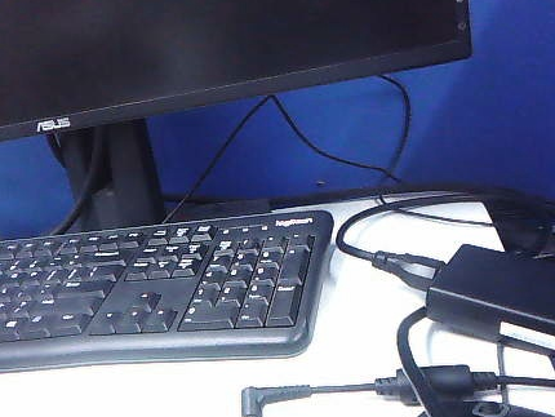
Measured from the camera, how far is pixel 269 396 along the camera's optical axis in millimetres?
304

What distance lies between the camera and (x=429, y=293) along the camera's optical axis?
33.9 centimetres

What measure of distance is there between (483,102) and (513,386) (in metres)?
0.320

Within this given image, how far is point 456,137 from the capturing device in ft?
1.845

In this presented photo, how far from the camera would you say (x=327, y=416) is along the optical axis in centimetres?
29.8

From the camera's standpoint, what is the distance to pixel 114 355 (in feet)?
1.238

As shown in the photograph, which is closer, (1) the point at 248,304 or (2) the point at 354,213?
(1) the point at 248,304

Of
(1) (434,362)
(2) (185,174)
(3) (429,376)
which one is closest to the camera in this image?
(3) (429,376)

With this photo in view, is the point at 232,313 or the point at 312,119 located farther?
the point at 312,119

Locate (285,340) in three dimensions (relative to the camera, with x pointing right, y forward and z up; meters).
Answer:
(0.005, 0.346, -0.078)

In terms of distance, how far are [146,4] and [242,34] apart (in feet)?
0.229

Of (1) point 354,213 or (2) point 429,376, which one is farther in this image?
(1) point 354,213

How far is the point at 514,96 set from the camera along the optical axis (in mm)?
540

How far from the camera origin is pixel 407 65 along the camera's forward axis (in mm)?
395

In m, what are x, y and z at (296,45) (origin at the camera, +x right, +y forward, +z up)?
(0.013, 0.401, 0.111)

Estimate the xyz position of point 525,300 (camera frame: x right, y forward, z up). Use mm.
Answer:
(133, 323, -49)

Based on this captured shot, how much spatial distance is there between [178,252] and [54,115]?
0.144 m

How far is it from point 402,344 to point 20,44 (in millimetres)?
345

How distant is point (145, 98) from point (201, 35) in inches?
2.57

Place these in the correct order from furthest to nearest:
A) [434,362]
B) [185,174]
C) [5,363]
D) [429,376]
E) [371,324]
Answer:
[185,174] > [5,363] > [371,324] > [434,362] > [429,376]

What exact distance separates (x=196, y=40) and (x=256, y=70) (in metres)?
0.047

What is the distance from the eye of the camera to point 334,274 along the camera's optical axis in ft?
1.406

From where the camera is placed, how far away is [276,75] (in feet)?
1.348
